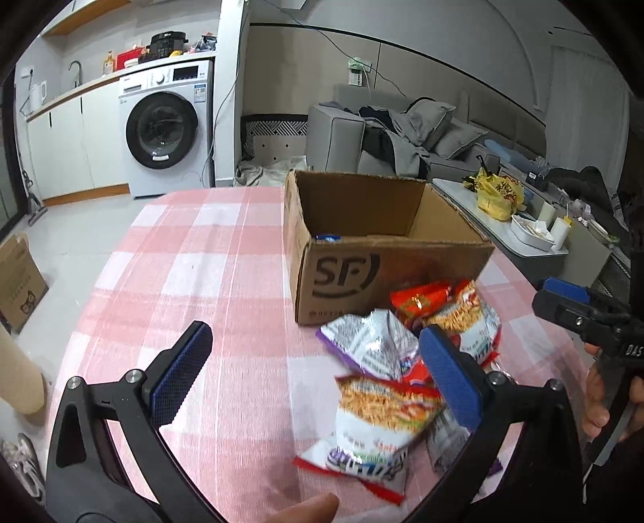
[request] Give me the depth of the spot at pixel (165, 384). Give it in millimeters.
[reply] Maybe 68 mm.
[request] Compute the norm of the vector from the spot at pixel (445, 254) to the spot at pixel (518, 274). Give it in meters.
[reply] It comes to 0.372 m.
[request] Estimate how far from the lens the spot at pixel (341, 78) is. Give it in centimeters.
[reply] The camera is 226.3 cm from the spot at pixel (341, 78).
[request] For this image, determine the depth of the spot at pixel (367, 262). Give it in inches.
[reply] I'd estimate 9.4 in.
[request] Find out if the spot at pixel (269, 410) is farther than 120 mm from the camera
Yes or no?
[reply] Yes
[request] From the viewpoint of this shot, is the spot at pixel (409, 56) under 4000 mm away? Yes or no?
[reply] Yes
